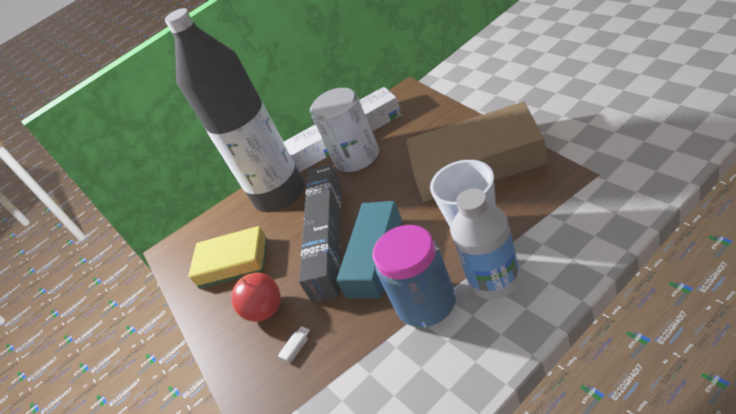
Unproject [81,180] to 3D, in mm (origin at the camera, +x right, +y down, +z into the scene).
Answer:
(-518, -48, 1109)

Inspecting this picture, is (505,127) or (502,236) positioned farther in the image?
(505,127)

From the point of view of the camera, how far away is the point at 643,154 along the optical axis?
30.38 inches

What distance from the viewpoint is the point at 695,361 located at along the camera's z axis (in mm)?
1203

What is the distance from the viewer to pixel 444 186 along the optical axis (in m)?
0.744

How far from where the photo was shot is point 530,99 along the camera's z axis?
3.032ft

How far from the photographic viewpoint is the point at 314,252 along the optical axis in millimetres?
774

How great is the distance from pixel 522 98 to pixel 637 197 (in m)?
0.271

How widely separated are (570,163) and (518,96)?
0.592ft

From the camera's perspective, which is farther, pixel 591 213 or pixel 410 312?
pixel 591 213

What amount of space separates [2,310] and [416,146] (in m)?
1.838

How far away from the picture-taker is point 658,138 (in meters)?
0.783

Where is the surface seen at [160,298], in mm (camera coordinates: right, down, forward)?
(-628, 277, 1855)

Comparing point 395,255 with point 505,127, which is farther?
point 505,127

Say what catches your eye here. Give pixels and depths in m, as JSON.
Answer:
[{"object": "box", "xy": [480, 140], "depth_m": 0.822}, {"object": "block", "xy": [361, 249], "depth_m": 0.759}, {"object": "can", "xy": [344, 129], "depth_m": 0.879}, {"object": "sponge", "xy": [228, 257], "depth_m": 0.845}]

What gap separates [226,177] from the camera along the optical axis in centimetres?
129.5

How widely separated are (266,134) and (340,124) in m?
0.105

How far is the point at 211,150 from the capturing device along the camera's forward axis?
1251 mm
